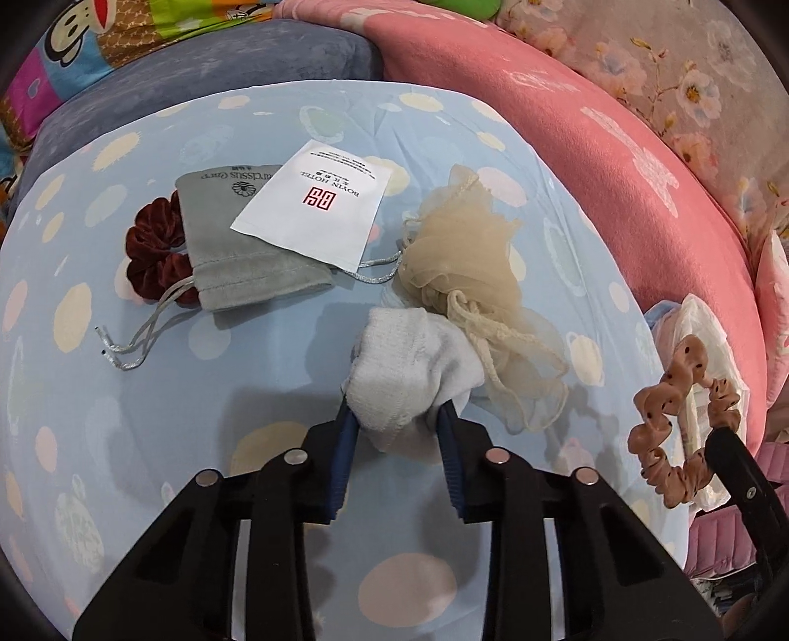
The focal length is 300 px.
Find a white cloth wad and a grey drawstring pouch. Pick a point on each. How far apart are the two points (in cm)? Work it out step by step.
White cloth wad: at (410, 365), depth ≈ 10.7 cm
Grey drawstring pouch: at (237, 262), depth ≈ 12.5 cm
Offset across the image ≈ 8.9 cm
Depth offset = 12.5 − 10.7 = 1.8 cm
Distance = √(offset across the image² + depth offset²) = √(8.9² + 1.8²) = 9.1 cm
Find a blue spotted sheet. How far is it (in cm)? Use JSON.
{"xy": [197, 405], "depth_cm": 11.8}
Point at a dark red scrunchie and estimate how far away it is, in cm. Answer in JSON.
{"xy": [153, 252], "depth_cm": 11.8}
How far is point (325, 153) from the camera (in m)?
0.183
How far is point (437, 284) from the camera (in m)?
0.134
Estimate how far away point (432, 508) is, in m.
0.122
